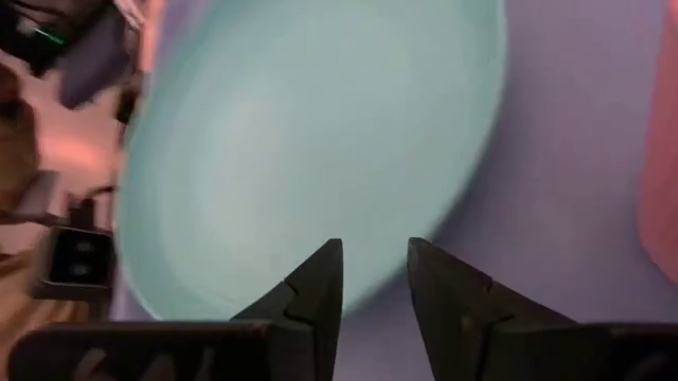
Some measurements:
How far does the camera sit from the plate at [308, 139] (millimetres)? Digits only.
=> 199
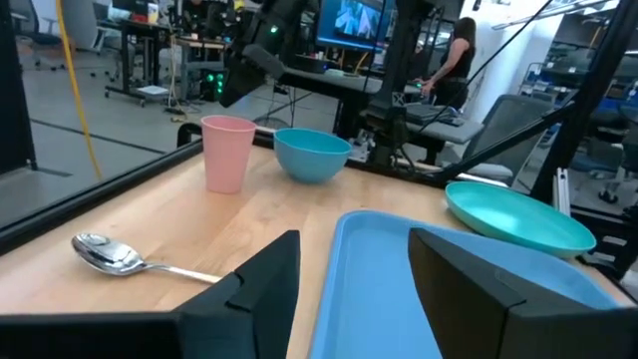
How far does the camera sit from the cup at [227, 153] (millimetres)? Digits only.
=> 484
